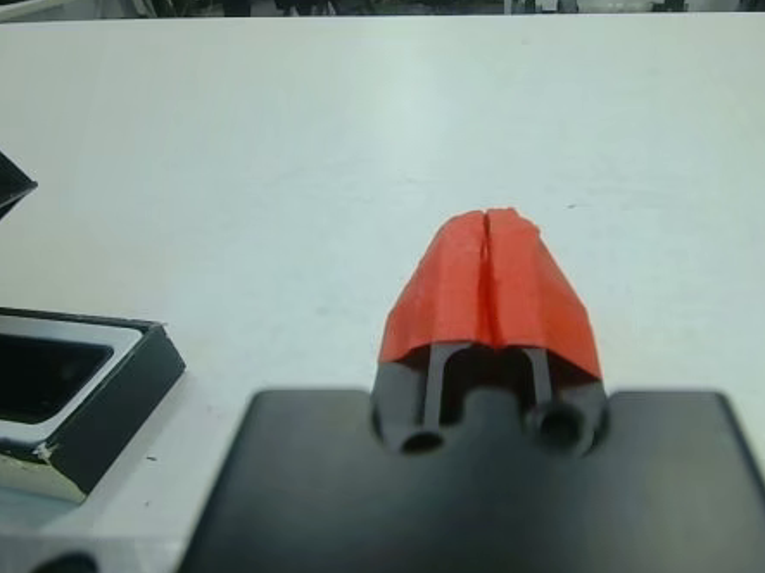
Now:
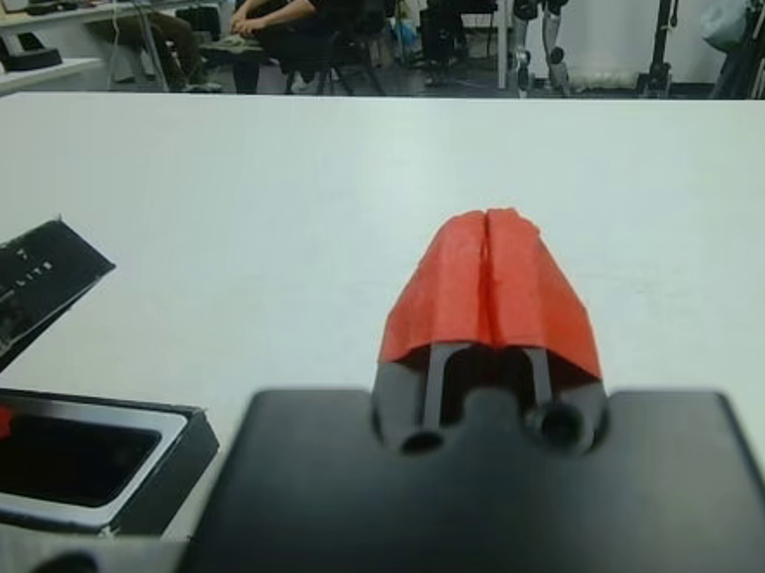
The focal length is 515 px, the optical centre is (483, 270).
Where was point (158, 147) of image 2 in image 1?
[159, 75]
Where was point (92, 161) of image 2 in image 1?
[92, 91]
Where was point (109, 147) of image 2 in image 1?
[109, 77]
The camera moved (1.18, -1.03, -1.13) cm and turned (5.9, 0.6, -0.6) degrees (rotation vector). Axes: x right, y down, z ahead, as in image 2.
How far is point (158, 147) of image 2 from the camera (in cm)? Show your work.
Match in image 1: (159, 75)
Lens distortion: small
With the camera's turn undone = (159, 75) rotated by (-5.9, -0.6, 0.6) degrees = (164, 129)
Parallax in y = 129 − 147 = -18 px
Pixels from centre = 129 − 270 = -141 px
Depth = (focal length × move down − pixels from centre × move ahead) / parallax = (515 × (-1.03) − (-141) × (-1.13)) / (-18) = (-530.45 − 159.33) / (-18) = -689.78 / (-18) = 38.3 cm
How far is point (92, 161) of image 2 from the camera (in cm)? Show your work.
Match in image 1: (92, 91)
Lens distortion: small
With the camera's turn undone = (92, 91) rotated by (-5.9, -0.6, 0.6) degrees = (97, 143)
Parallax in y = 143 − 161 = -18 px
Pixels from centre = 143 − 270 = -127 px
Depth = (focal length × move down − pixels from centre × move ahead) / parallax = (515 × (-1.03) − (-127) × (-1.13)) / (-18) = (-530.45 − 143.51) / (-18) = -673.96 / (-18) = 37.4 cm
